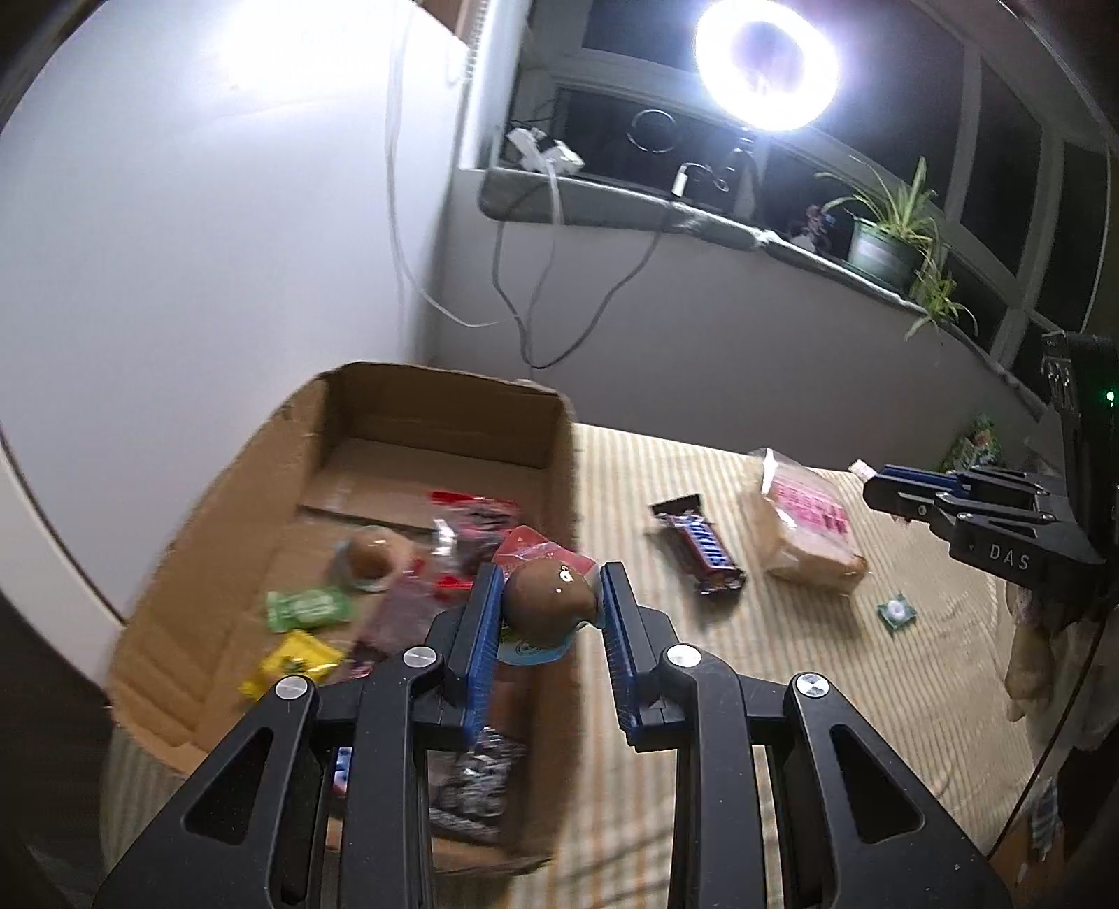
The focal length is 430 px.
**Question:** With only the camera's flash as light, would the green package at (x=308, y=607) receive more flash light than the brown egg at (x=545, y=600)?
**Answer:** no

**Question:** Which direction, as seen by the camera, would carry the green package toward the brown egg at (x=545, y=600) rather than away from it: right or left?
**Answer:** right

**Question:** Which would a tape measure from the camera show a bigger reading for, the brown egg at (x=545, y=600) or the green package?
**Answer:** the green package

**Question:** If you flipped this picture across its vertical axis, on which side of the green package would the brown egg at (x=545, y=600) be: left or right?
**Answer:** left

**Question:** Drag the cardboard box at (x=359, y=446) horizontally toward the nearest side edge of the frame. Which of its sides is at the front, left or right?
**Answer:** left

